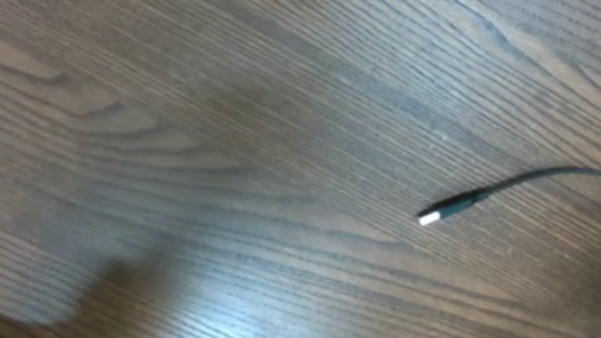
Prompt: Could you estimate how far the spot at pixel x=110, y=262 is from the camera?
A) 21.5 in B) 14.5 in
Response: B

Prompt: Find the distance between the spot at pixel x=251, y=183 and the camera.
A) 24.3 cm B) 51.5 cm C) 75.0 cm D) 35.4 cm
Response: D

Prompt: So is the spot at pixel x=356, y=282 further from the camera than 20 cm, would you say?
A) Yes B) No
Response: A

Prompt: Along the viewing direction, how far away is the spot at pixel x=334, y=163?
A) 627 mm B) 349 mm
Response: B

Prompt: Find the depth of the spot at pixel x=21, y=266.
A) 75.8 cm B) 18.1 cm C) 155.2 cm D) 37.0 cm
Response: D

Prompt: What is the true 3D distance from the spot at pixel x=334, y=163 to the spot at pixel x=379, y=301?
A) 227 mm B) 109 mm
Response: B

